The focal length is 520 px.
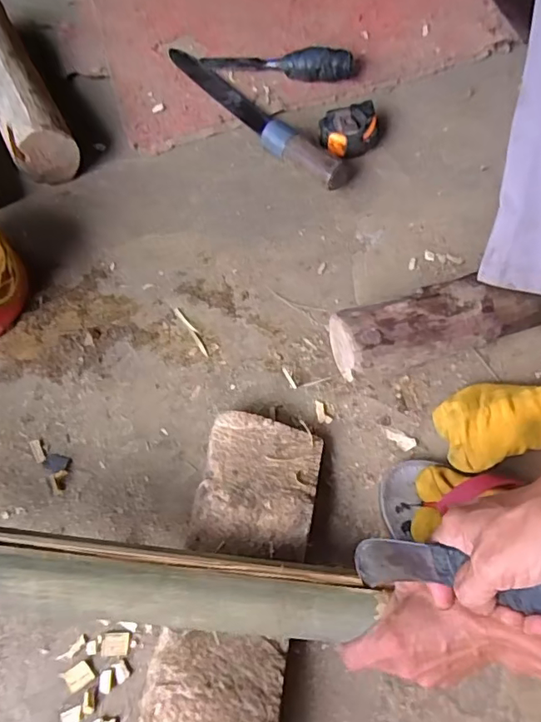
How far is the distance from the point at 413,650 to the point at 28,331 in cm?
47.5

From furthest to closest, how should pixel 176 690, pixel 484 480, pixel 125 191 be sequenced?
pixel 125 191
pixel 484 480
pixel 176 690

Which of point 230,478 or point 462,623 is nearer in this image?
point 462,623

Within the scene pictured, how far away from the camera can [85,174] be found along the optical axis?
639 mm

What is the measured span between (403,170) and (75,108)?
40.9 cm

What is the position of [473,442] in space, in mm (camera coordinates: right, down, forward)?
(178, 72, 447)

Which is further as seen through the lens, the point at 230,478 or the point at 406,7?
the point at 406,7

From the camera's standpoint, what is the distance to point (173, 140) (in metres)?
0.651

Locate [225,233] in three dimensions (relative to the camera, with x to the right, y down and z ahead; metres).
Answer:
(-0.051, -0.146, 0.602)

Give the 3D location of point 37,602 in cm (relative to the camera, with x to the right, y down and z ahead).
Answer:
(-16.1, 16.8, 36.0)

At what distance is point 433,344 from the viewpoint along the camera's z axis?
1.580ft

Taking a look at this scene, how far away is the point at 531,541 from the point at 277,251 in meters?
0.408

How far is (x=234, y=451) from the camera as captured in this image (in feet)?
1.548

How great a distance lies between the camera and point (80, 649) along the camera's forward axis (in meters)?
0.435

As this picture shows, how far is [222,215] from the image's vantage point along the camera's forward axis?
24.18 inches

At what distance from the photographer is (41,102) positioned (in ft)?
1.968

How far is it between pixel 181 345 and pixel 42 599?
268 mm

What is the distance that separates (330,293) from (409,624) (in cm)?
33.2

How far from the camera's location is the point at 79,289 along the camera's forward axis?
1.901ft

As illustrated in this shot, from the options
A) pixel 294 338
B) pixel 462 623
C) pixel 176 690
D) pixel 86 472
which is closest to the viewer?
pixel 462 623

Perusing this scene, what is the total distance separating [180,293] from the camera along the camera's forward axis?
0.572m

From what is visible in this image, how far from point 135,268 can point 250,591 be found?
1.209 feet
